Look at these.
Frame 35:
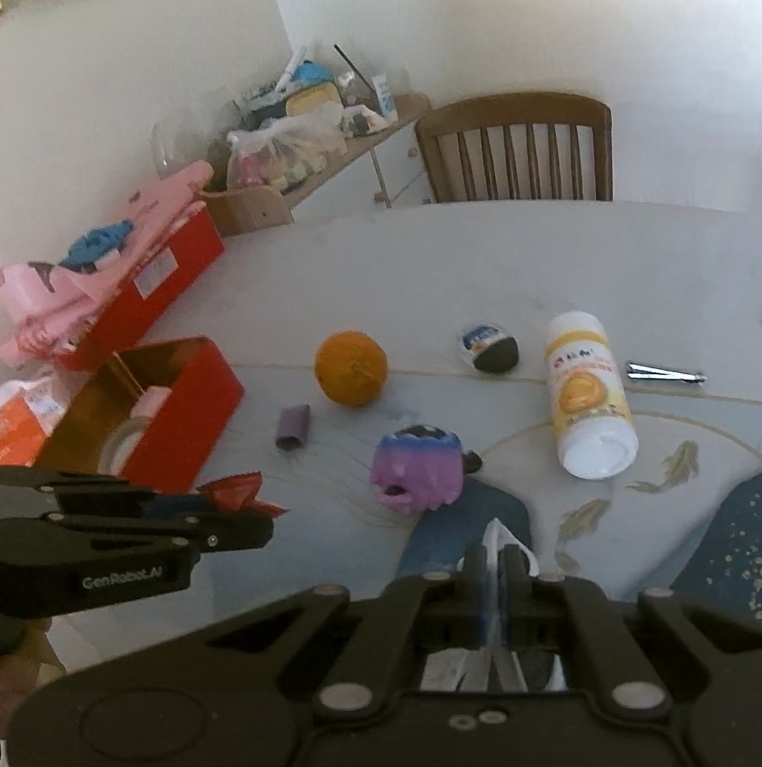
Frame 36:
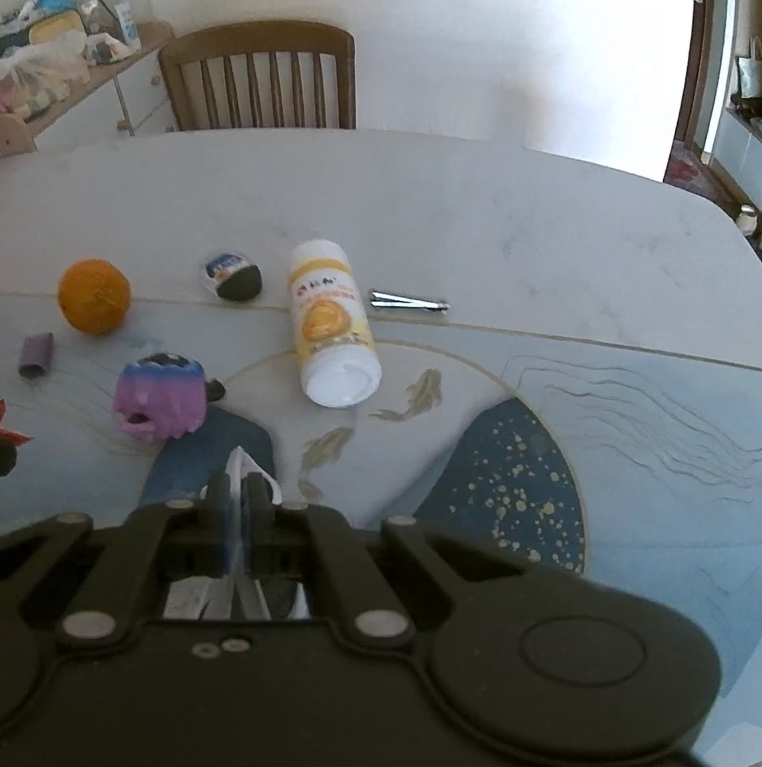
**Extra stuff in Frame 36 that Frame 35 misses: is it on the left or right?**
right

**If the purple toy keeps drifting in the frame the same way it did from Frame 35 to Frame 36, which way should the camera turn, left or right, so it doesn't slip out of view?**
left

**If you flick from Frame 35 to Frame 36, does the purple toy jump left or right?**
left

